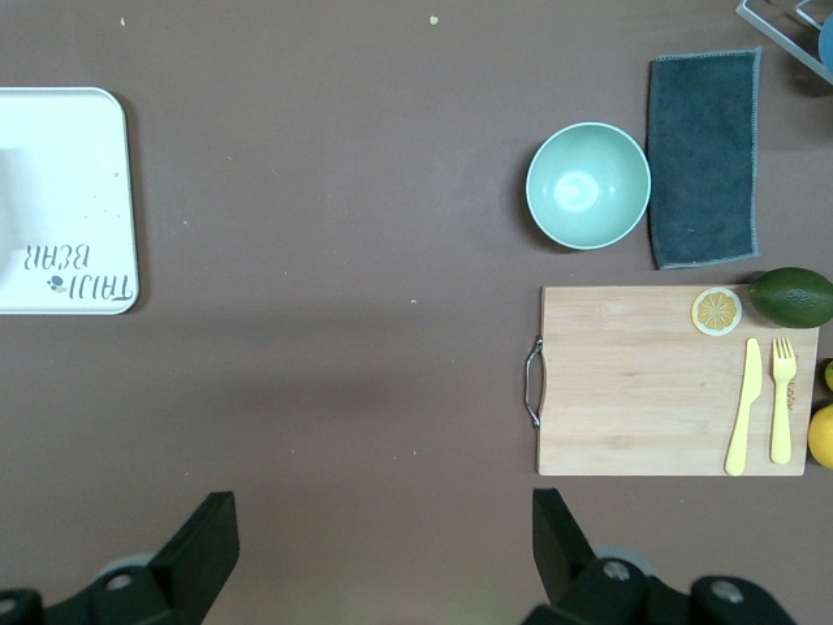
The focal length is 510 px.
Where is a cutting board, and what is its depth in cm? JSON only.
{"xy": [641, 397], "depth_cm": 61.2}
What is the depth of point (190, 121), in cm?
58.8
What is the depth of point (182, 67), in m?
0.58
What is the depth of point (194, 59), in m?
0.58
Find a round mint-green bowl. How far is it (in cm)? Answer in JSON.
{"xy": [588, 179], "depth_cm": 57.4}
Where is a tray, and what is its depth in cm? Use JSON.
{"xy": [68, 240], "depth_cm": 60.9}
